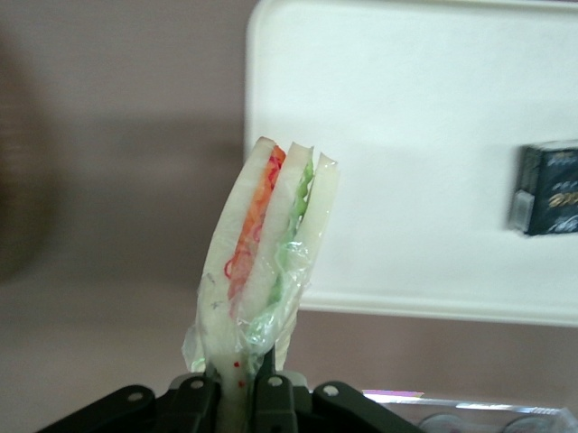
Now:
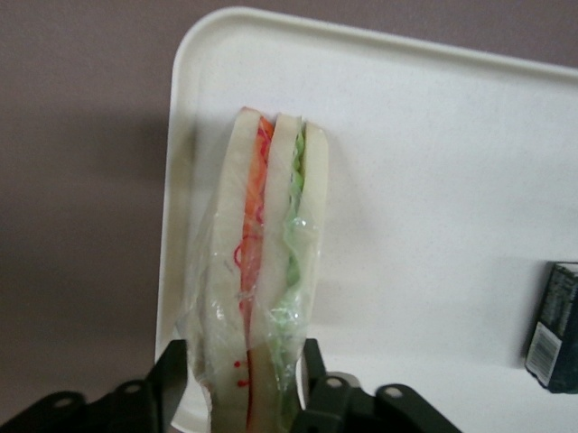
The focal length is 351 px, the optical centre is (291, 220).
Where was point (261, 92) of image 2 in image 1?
[310, 42]
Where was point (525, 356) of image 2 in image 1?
[512, 219]
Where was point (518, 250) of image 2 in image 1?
[501, 139]
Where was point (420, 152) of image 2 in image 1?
[425, 73]
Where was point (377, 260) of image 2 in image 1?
[400, 157]
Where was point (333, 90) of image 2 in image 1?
[360, 35]
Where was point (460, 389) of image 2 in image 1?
[467, 250]
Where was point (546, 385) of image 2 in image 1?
[526, 230]
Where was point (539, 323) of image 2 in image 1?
[520, 190]
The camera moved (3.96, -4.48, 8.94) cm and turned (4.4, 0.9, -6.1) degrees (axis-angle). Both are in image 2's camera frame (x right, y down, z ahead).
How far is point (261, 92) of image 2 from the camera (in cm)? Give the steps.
Match in image 1: (310, 42)
Lens distortion: small
Corrected for the turn = (310, 42) rotated by (-4.4, -0.9, 6.1) degrees = (321, 77)
Shift in x = 321 − 261 = 60 px
Pixels from centre = 321 − 291 = 30 px
Depth = (focal length × move right − pixels from centre × move ahead) ÷ shift = (351 × 3.96 − 30 × 8.94) ÷ 60 = (1389.96 − 268.2) ÷ 60 = 1121.76 ÷ 60 = 18.7 cm
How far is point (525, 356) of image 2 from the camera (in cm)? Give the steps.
Match in image 1: (512, 219)
Lens distortion: small
Corrected for the turn = (512, 219) rotated by (-4.4, -0.9, 6.1) degrees = (503, 269)
Shift in y = 269 − 356 = -87 px
Pixels from centre = 269 − 220 = 49 px
Depth = (focal length × move down − pixels from centre × move ahead) ÷ shift = (351 × (-4.48) − 49 × 8.94) ÷ (-87) = (-1572.48 − 438.06) ÷ (-87) = -2010.54 ÷ (-87) = 23.1 cm
